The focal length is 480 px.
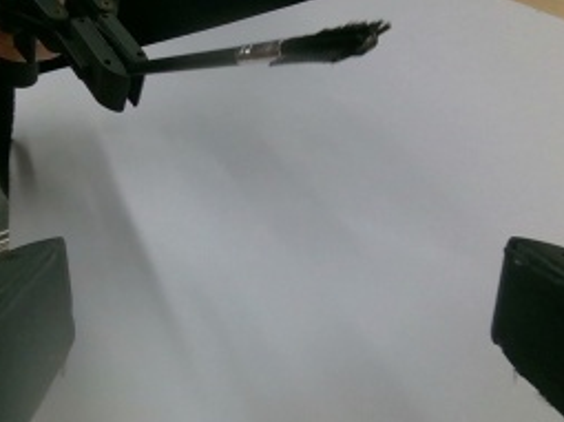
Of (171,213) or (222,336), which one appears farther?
(171,213)

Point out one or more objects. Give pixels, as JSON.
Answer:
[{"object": "brush", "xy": [293, 47]}]

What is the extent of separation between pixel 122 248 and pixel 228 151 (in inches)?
4.41

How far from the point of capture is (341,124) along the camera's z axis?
369 mm

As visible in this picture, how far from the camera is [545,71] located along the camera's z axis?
0.39m

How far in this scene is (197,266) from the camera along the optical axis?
0.904 ft

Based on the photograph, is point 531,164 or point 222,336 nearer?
point 222,336

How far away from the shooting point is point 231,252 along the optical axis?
28.1 centimetres

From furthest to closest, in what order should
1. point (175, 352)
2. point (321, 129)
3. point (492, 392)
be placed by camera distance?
point (321, 129)
point (175, 352)
point (492, 392)

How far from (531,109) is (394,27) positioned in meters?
0.18

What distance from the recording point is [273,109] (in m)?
0.40

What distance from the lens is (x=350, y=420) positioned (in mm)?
201

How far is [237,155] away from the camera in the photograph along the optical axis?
0.35m

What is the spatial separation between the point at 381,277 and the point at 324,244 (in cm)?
3.9

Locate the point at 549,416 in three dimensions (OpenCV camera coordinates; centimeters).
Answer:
(10.6, 8.2, 19.6)

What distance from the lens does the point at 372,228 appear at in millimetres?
284

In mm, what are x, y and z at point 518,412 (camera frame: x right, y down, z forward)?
(95, 81, 199)

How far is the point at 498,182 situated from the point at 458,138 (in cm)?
5.1
